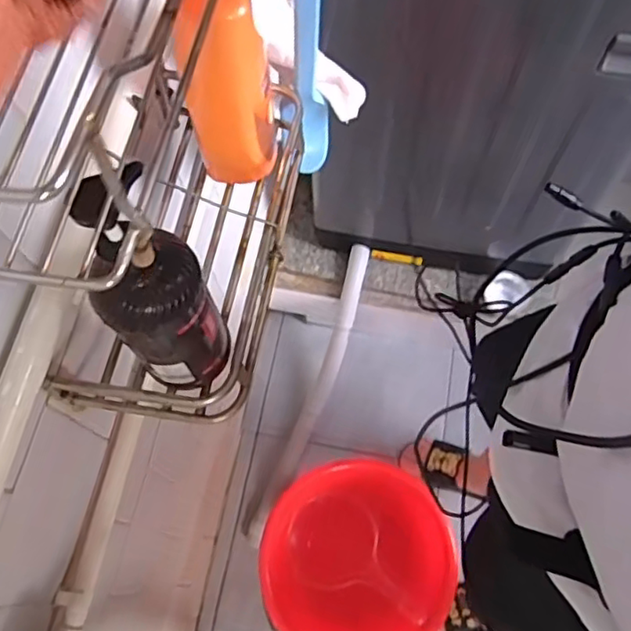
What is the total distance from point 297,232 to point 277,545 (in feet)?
2.074

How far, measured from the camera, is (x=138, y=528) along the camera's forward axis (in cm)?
82.8

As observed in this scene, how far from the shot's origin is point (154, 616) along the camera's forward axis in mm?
894

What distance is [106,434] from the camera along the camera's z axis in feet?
1.997

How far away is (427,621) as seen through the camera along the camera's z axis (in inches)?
36.59

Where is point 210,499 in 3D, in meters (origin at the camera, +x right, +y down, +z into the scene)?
(-0.212, 0.371, 1.228)

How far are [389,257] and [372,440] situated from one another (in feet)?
1.281

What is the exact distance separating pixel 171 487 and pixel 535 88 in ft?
2.752

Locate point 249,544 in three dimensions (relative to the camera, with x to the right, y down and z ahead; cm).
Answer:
(-13.2, 45.5, 121.4)

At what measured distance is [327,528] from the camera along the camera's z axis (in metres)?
1.010

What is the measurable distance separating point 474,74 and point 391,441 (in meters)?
0.735

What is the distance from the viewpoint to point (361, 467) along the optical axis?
101.1 centimetres

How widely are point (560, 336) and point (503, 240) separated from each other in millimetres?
717

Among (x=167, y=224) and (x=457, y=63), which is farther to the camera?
(x=457, y=63)

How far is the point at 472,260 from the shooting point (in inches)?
47.16

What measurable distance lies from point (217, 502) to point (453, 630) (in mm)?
506

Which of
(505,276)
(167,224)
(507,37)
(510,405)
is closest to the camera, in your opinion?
(510,405)

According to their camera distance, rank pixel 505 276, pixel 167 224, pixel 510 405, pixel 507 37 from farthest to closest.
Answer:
pixel 505 276 → pixel 507 37 → pixel 167 224 → pixel 510 405

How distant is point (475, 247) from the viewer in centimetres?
118.6

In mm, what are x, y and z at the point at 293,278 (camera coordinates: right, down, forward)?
(-47, -78, 1281)

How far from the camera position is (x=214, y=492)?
1.236 meters

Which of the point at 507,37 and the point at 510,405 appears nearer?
the point at 510,405
